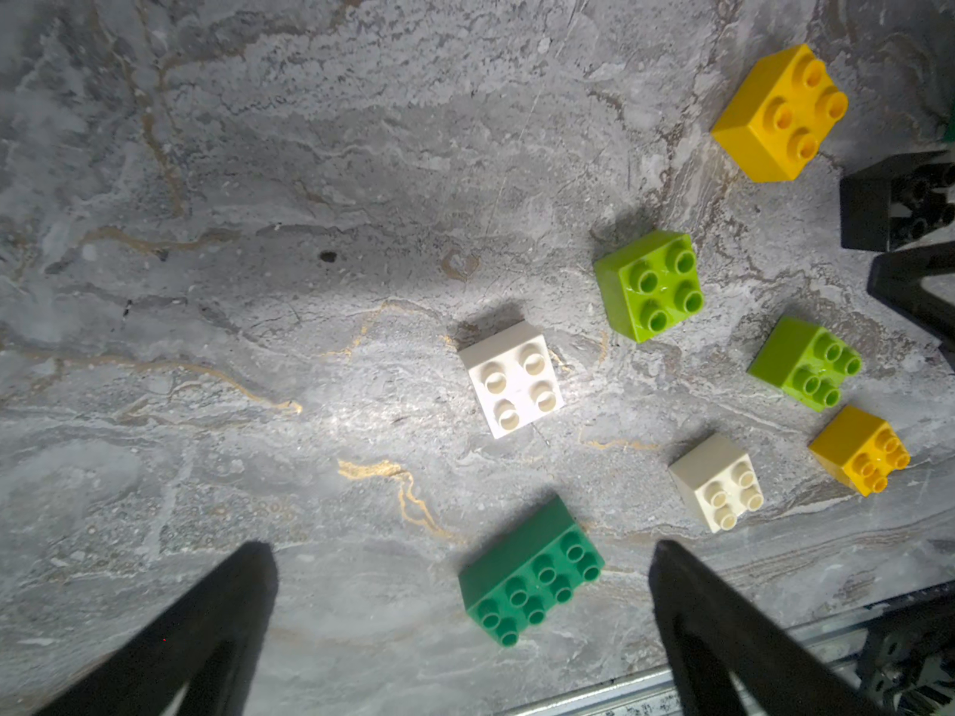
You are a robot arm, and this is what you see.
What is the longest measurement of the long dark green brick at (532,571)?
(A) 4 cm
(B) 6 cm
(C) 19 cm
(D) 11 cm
B
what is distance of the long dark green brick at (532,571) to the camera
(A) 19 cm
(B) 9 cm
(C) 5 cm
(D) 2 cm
A
